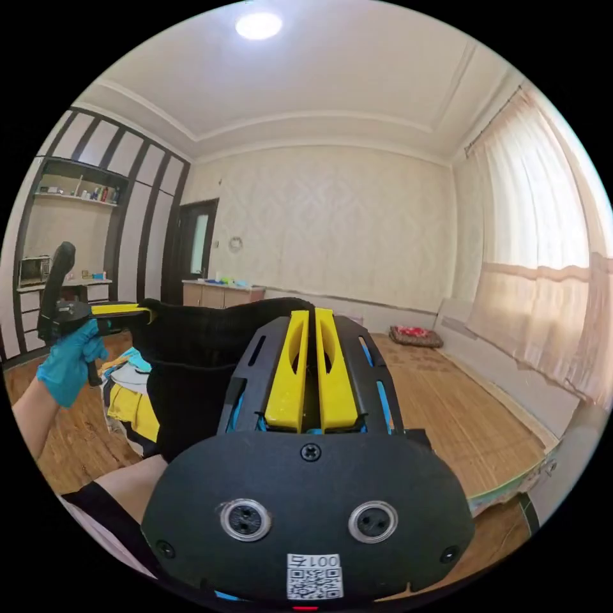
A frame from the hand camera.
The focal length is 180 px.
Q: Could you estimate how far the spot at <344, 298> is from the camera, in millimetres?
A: Somewhere near 2390 millimetres.
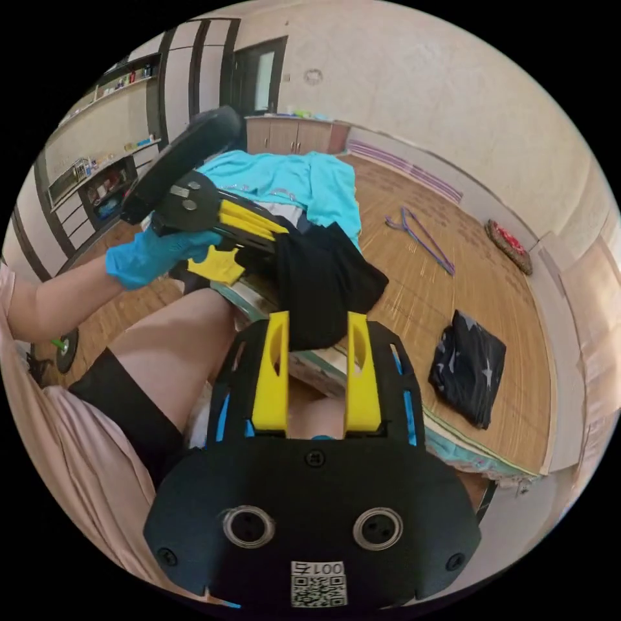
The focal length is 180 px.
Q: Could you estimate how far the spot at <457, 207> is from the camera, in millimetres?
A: Somewhere near 1353 millimetres.
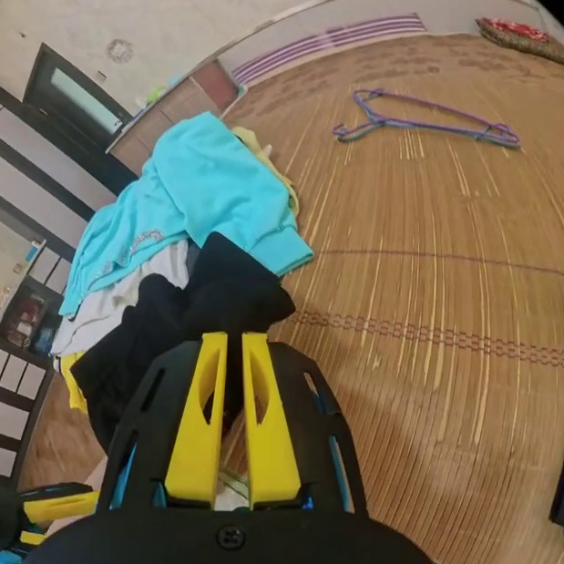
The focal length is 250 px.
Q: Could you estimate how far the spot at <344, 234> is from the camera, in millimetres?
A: Somewhere near 356 millimetres.
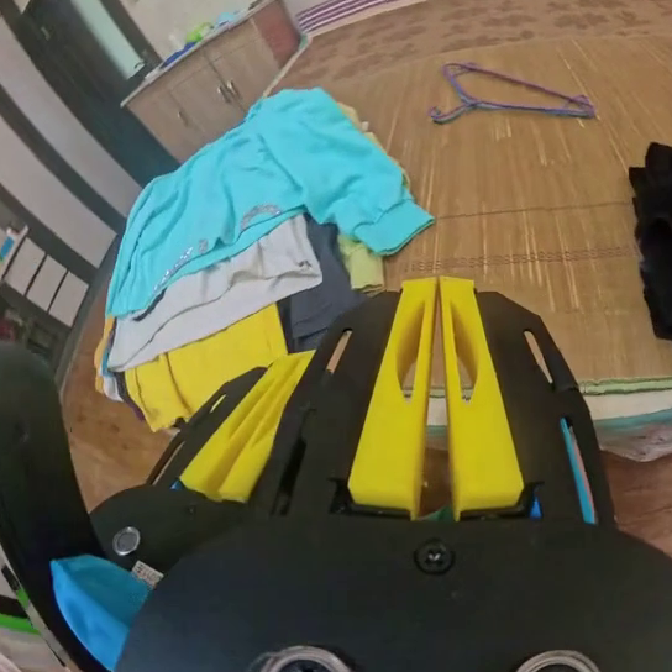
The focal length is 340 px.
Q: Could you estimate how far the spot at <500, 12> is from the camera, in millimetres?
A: Somewhere near 889 millimetres.
